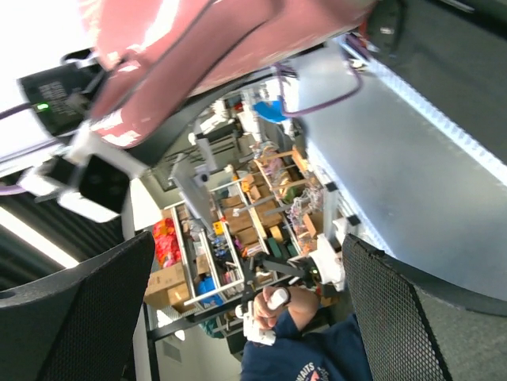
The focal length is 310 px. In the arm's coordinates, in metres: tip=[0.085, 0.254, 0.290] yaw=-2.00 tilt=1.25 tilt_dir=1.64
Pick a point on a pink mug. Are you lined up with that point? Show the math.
Pink mug: pixel (199, 47)
Where the gripper would land if it went straight down: right of the image
Gap right in the image ≈ -0.058 m
Gap up in the image ≈ 0.057 m
Image right, in the arm's axes = (cos(yaw), sin(yaw)) = (cos(-2.00), sin(-2.00)) = (-0.416, -0.909)
Image up, in the arm's axes = (-sin(yaw), cos(yaw)) = (0.909, -0.416)
Move = gap right × image right + gap up × image up = -0.058 × (-0.416, -0.909) + 0.057 × (0.909, -0.416) = (0.076, 0.029) m
Goal = tip + move = (0.085, 0.254) + (0.076, 0.029) = (0.161, 0.283) m
Distance to move = √(0.076² + 0.029²) = 0.081 m
Lined up (within 0.02 m)? 0.081 ≥ 0.02, so no
